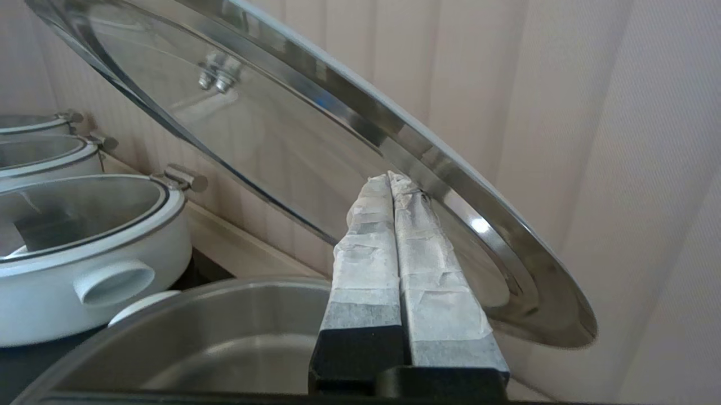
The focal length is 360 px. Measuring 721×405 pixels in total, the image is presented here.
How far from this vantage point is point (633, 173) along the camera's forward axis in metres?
0.255

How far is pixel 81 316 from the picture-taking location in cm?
42.0

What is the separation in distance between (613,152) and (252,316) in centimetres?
35.1

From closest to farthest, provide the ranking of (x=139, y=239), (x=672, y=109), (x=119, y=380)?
(x=672, y=109) < (x=119, y=380) < (x=139, y=239)

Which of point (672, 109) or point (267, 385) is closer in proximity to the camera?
point (672, 109)

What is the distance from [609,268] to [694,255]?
2.09 inches

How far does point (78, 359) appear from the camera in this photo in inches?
10.75

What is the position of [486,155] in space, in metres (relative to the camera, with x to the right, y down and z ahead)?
(0.113, -0.044, 0.320)

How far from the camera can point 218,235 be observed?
0.669 metres

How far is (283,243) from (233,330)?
0.247 metres

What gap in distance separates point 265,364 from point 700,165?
1.288 feet

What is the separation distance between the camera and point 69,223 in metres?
0.560

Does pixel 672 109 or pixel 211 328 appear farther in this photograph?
pixel 211 328

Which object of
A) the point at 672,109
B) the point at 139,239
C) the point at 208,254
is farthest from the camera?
the point at 208,254

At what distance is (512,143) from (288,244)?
1.315 feet

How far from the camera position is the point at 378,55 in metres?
0.360

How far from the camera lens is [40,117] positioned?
100.4cm

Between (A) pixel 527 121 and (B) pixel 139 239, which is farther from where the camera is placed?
(B) pixel 139 239

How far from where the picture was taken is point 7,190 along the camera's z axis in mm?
545

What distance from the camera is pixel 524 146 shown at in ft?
0.976

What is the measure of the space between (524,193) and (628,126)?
90mm

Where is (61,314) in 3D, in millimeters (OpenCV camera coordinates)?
(-349, 128, 410)

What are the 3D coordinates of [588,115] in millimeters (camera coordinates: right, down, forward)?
(170, -67, 263)
